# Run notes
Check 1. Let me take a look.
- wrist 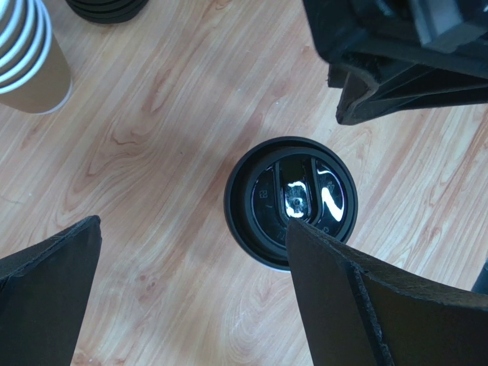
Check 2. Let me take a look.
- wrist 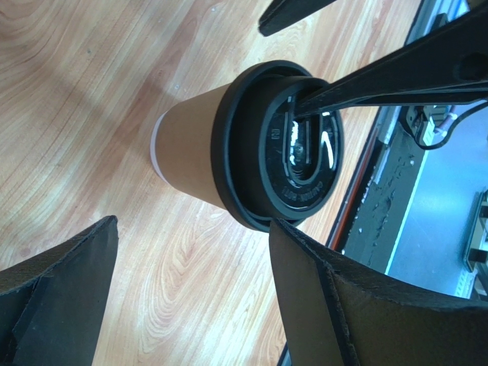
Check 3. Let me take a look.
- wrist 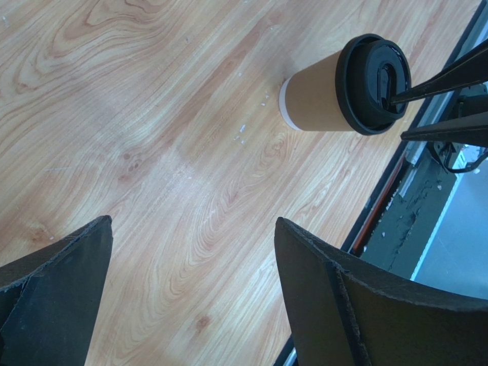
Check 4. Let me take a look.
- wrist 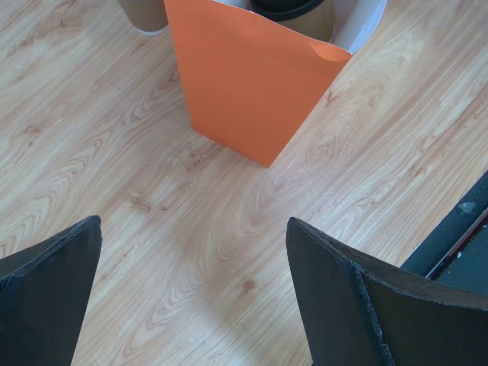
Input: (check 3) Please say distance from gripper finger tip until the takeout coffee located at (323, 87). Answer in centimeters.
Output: 22 cm
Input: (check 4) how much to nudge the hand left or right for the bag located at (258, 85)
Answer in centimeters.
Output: right by 4 cm
